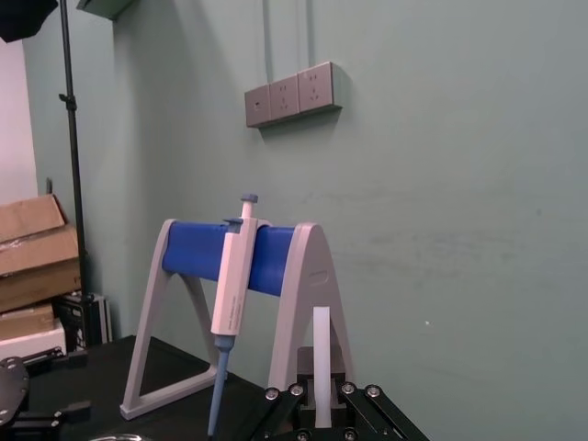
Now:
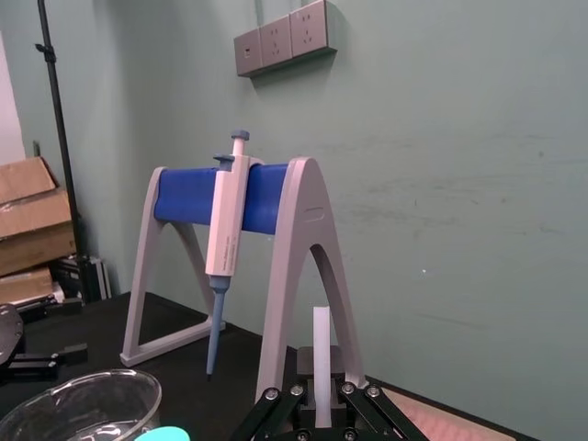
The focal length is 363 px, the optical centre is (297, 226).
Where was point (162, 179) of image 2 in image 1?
[171, 232]
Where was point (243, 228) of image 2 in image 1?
[249, 287]
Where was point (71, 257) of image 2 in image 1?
[74, 294]
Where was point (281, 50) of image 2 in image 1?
[289, 105]
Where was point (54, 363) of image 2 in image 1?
[57, 422]
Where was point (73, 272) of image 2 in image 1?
[75, 309]
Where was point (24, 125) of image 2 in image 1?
[39, 162]
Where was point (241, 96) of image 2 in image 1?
[249, 146]
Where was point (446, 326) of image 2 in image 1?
[450, 380]
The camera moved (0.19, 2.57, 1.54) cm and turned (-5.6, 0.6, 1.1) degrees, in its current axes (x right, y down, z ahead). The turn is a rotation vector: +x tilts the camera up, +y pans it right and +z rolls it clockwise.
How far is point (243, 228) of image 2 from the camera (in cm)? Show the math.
Match in image 1: (249, 287)
Lens distortion: small
With the camera's turn undone = (249, 287) rotated by (5.6, -0.6, -1.1) degrees = (247, 252)
Disparity in y = 252 - 228 = 24 px
Pixels from centre = 252 - 226 = 26 px
Depth = (focal length * move down - pixels from centre * move ahead) / disparity = (363 * 2.57 - 26 * 1.54) / 24 = (932.91 - 40.04) / 24 = 892.87 / 24 = 37.2 cm
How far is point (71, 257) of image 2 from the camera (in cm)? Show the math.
Match in image 1: (74, 294)
Lens distortion: small
With the camera's turn undone = (74, 294) rotated by (5.6, -0.6, -1.1) degrees = (73, 262)
Disparity in y = 262 - 257 = 5 px, too small to triangulate
Estimated depth ~ 161.2 cm
